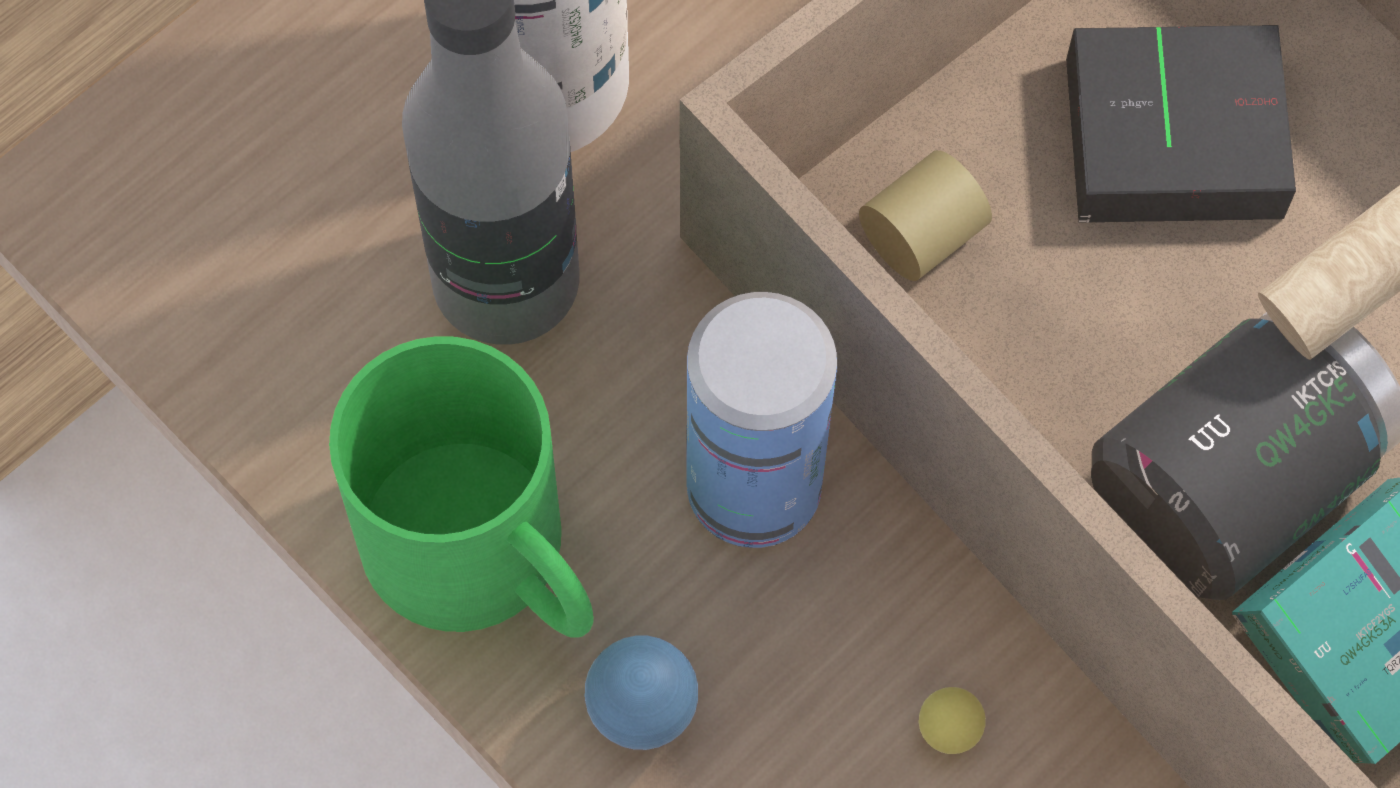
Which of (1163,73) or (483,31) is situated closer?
(483,31)

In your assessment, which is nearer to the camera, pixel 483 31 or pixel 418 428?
pixel 483 31

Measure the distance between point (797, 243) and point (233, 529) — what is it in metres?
0.993

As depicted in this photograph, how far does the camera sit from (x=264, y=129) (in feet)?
4.055

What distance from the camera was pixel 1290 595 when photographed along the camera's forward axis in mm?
1107

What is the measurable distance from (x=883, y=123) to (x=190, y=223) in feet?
0.942

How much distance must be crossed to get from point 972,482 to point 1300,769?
0.550 feet

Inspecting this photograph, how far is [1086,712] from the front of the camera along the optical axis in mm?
1144

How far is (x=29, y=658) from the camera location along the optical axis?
1.985 meters

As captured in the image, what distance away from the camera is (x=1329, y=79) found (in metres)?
1.244

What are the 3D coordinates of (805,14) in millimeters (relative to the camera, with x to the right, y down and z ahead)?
(40, -142, 1121)

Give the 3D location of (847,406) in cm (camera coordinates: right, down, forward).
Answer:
(5.8, 0.5, 118.0)

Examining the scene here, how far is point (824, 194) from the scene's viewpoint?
4.012 feet

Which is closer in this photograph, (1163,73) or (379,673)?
(1163,73)

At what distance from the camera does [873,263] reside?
3.553 ft

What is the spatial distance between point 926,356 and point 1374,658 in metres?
0.208

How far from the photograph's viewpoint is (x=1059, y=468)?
1053 millimetres
